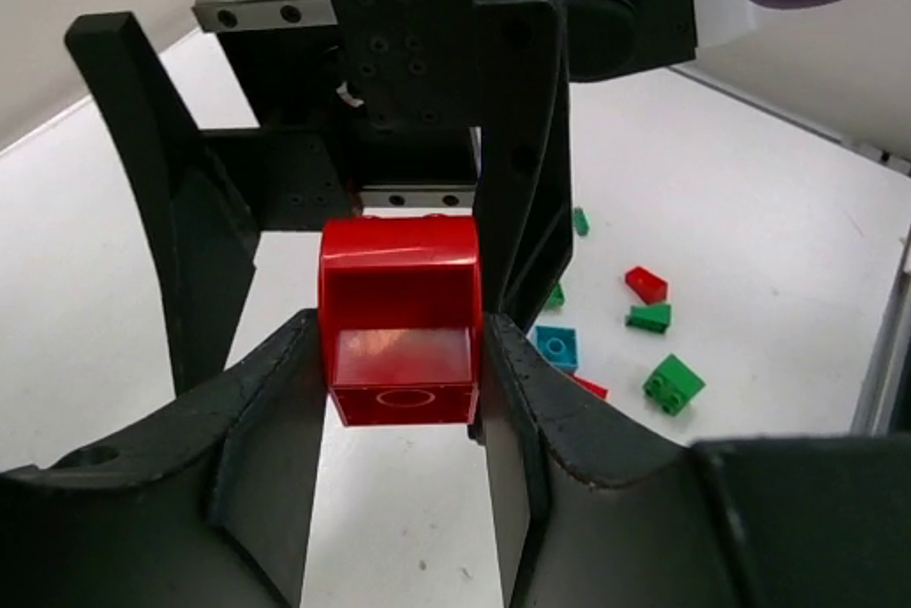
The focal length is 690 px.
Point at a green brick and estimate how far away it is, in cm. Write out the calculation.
Pixel: (672, 386)
Edges: (656, 401), (689, 369)
Span in pixels = sqrt((689 - 656)**2 + (401 - 369)**2) = 46 px
True span ~ 3.3 cm
Distance = focal length * true span / span in pixels = 690 * 3.3 / 46 = 49.5 cm
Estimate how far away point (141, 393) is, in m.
0.480
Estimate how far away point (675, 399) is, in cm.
48.6
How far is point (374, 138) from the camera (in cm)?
23.8
